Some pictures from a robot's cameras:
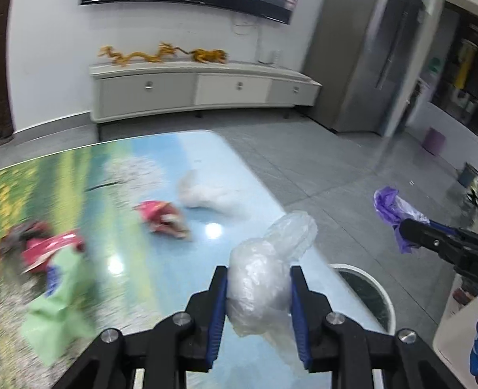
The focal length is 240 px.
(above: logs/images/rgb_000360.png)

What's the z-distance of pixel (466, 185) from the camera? approximately 211.5cm
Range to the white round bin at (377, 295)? approximately 47.5cm
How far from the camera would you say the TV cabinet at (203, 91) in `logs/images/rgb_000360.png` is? approximately 144.3cm
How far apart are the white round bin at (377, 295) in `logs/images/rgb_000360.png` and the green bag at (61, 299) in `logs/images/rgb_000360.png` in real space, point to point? approximately 60.0cm
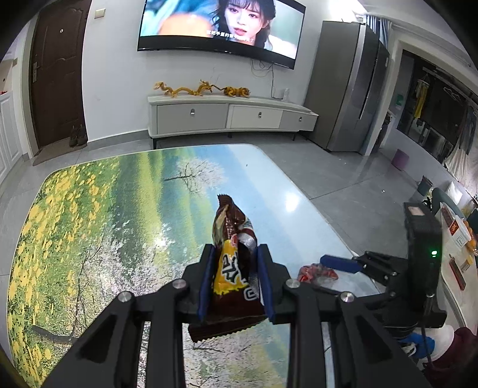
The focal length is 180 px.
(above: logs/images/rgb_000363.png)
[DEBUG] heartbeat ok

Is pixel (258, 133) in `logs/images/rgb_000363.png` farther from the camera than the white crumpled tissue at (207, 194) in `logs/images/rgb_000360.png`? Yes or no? yes
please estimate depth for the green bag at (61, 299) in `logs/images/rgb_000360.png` approximately 14.7cm
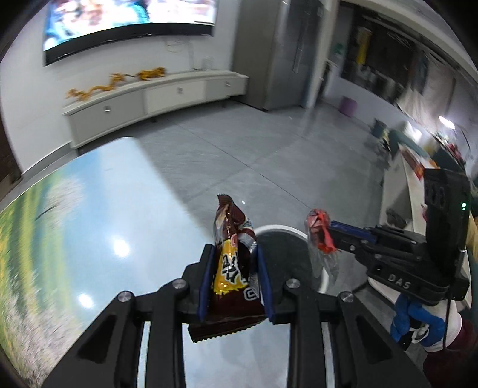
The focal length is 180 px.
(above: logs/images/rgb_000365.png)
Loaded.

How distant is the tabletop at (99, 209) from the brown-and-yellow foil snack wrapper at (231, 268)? approximately 23.6cm
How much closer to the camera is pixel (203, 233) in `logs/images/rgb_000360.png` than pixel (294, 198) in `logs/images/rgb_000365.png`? 66.7cm
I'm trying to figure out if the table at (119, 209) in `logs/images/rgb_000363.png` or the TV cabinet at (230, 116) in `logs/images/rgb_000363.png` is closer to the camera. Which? the table
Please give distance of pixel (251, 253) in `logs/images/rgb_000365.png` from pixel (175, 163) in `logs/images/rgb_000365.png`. approximately 102.5cm
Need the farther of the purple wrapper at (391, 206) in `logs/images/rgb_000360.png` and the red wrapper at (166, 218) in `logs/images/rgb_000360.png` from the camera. the red wrapper
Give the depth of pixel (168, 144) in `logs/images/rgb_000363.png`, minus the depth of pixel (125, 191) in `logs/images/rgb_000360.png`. 110.8cm
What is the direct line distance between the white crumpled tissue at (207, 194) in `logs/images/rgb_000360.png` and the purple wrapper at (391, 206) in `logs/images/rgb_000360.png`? approximately 20.7cm
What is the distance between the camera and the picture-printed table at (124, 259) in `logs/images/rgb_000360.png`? approximately 22.9cm
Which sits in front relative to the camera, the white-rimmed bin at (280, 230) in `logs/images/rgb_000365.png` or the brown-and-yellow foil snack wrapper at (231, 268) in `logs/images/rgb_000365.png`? the brown-and-yellow foil snack wrapper
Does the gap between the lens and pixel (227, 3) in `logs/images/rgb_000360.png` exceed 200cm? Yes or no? no
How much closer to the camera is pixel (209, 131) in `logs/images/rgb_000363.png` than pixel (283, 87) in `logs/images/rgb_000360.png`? 31.2cm
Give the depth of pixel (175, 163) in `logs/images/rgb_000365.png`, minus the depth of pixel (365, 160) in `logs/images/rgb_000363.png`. -115.1cm
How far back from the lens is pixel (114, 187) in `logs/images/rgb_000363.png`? approximately 28.5cm
